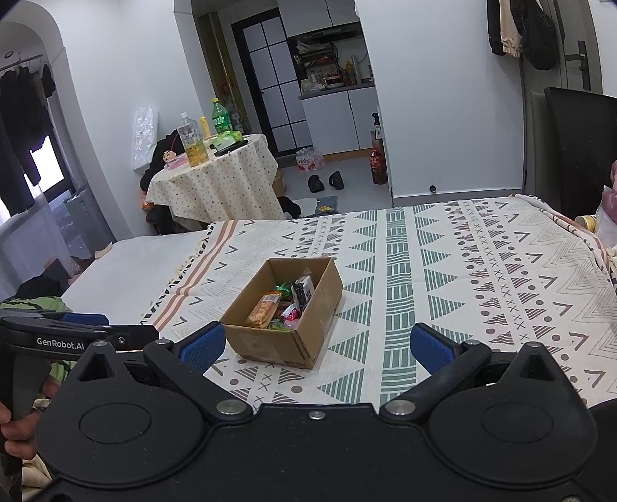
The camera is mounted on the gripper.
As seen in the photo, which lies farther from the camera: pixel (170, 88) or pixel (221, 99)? Probably pixel (221, 99).
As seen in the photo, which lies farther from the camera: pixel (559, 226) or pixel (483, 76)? Probably pixel (483, 76).
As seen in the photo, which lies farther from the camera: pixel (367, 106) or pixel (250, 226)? Probably pixel (367, 106).
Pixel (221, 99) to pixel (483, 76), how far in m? approx 2.83 m
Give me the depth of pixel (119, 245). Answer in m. Its depth is about 1.22 m.
